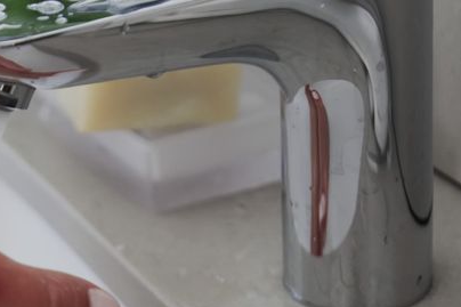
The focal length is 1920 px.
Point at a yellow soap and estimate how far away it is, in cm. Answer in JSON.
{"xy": [156, 99], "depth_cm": 71.0}
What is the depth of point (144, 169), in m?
0.717
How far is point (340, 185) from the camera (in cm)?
61.7
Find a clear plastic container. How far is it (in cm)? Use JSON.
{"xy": [186, 152], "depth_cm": 71.4}
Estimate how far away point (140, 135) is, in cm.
72.0
